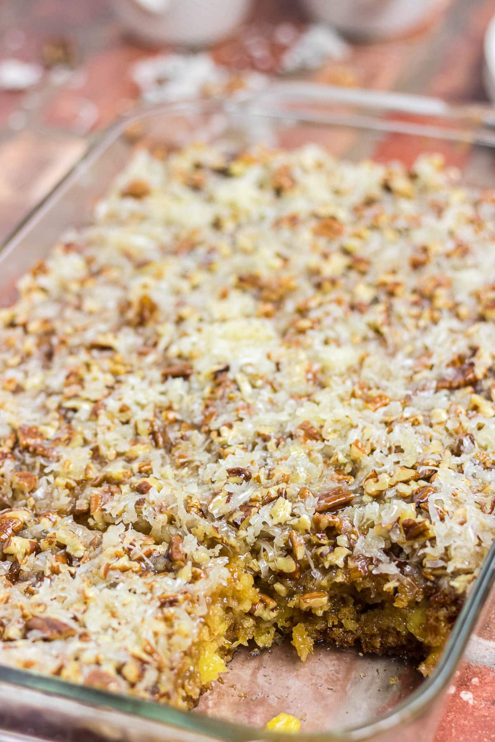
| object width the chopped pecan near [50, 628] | 0.7 cm. |
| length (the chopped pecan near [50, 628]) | 1.5 cm. |
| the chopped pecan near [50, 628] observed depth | 32.0 cm. |
